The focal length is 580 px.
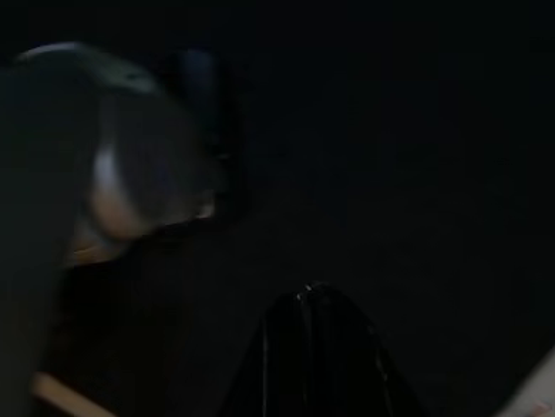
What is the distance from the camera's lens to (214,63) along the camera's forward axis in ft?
1.759

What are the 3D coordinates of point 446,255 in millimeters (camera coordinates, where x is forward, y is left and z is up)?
(574, -167, -46)

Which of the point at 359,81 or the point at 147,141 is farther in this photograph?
the point at 359,81

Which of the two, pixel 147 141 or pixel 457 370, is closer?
pixel 147 141

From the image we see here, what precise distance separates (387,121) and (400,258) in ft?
0.443

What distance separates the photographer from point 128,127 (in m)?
0.227

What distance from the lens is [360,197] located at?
562 millimetres

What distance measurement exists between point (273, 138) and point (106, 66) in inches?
12.73

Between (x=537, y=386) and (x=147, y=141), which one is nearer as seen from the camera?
(x=147, y=141)

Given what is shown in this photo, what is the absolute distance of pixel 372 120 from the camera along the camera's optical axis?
0.549m

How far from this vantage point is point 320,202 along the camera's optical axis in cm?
56.4

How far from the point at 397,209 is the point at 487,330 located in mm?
160

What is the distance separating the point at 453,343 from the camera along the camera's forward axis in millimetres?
590

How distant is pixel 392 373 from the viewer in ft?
0.266

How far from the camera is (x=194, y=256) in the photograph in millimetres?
572

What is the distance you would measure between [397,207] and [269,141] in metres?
0.140

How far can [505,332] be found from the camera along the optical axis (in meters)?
0.591

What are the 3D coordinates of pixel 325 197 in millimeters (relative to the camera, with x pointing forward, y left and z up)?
(563, -46, 11)

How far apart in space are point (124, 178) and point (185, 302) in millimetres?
380

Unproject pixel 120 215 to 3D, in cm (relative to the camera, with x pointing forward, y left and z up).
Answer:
(22.4, 6.2, -0.3)

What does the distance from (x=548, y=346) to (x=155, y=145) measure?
50.5cm
